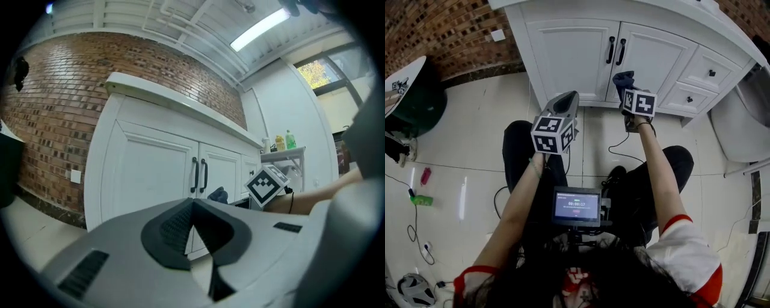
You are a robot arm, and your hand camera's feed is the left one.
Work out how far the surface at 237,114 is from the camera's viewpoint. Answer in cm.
165.9 cm
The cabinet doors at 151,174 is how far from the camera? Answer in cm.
25.7 cm
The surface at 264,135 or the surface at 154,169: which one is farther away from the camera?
the surface at 264,135
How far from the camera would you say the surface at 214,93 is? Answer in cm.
136.1 cm
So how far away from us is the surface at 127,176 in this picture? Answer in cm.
21.8 cm
